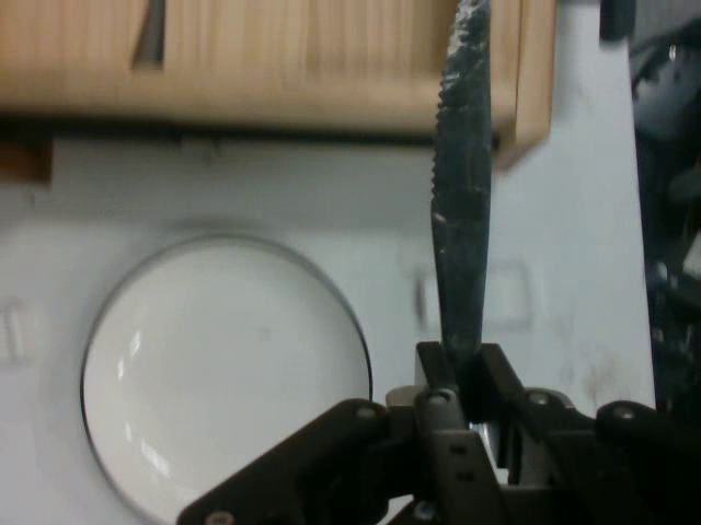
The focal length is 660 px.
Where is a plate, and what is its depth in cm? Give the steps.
Location: (220, 371)
Edges: (88, 436), (331, 282)
Span in the image = sqrt((331 - 88)^2 + (436 - 282)^2) = 288 px
True span ≈ 17.6 cm
Depth = focal length * true span / span in the image = 660 * 17.6 / 288 = 40.3 cm
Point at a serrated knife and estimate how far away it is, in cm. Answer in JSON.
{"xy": [462, 207], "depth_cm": 16.7}
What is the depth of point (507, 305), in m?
0.419
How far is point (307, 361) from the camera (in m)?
0.422
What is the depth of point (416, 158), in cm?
42.9
